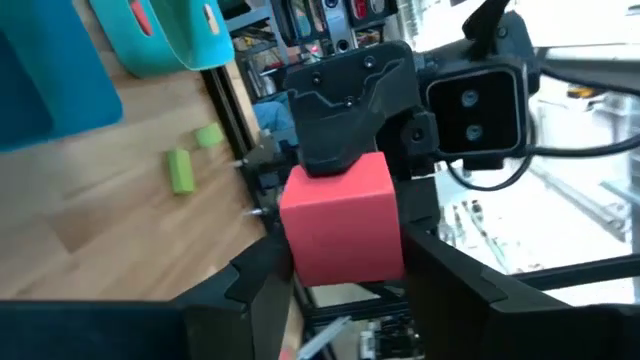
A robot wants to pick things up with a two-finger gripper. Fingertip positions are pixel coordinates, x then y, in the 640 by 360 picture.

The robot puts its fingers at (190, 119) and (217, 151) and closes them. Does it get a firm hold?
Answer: Yes

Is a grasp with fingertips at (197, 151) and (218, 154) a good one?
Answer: No

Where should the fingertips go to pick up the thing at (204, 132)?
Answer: [[199, 121], [211, 151]]

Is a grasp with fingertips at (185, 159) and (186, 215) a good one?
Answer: No

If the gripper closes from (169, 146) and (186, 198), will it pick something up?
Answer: Yes

